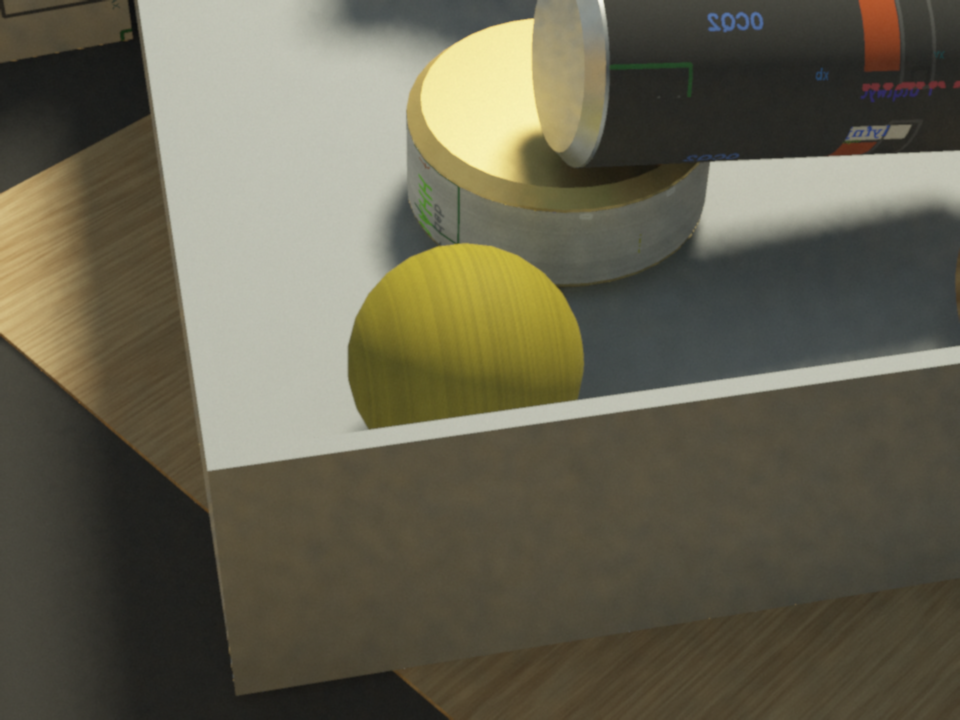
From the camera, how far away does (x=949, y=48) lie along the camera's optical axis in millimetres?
480

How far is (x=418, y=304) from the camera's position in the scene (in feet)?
1.430

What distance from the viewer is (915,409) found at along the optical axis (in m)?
0.406

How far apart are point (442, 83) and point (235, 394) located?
107 millimetres

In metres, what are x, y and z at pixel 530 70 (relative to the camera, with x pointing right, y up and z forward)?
(0.014, 0.081, 0.532)

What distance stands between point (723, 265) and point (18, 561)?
0.206 metres

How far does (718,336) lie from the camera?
1.664ft

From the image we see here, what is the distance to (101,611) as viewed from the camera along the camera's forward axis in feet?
1.457

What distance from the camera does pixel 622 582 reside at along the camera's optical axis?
1.401 feet

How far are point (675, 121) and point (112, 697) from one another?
0.192 metres

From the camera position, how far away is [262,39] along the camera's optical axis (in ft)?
1.968

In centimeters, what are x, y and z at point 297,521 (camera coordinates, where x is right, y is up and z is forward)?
(-3.7, -3.3, 39.0)

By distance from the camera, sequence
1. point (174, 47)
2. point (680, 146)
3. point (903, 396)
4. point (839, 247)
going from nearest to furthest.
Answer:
point (903, 396) → point (680, 146) → point (839, 247) → point (174, 47)

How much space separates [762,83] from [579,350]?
0.271 feet

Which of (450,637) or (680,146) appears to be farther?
(680,146)

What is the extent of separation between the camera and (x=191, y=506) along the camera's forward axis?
0.468 metres

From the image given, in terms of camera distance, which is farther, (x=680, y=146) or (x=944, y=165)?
(x=944, y=165)

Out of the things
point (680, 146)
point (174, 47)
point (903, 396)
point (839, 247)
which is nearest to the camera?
point (903, 396)

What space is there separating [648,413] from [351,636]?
8.6 cm

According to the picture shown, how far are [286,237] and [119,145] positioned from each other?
0.069 meters

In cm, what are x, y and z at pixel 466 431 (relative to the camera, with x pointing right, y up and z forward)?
(-0.3, -1.4, 38.2)

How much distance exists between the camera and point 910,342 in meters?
0.507
